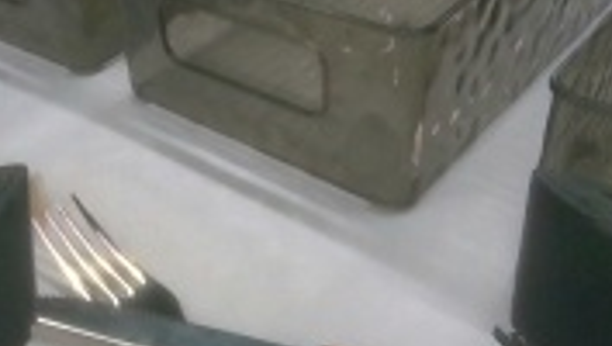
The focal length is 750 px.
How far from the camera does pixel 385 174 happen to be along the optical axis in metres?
0.280

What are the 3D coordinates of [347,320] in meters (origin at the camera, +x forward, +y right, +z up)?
(0.249, 0.013, -0.048)

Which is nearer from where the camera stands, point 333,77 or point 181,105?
point 333,77

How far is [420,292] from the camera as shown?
25.9 centimetres

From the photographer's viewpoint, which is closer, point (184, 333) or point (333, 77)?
point (184, 333)

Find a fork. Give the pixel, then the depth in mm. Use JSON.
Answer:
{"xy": [167, 306], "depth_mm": 249}

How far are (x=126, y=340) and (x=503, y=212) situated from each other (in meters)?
0.146

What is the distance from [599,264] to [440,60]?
7.40 inches

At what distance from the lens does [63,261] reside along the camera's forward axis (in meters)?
0.268

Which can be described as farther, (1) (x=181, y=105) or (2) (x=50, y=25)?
(2) (x=50, y=25)

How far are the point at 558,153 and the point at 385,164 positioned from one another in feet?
0.224

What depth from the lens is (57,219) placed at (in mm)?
286

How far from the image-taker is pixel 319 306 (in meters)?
0.254

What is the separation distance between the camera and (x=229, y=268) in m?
0.267

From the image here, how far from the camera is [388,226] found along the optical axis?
0.284m

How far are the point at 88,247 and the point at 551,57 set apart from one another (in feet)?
0.756

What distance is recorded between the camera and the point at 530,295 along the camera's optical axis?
0.095 metres

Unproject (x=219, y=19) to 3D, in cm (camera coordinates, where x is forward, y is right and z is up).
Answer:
(29.6, -3.5, 6.1)
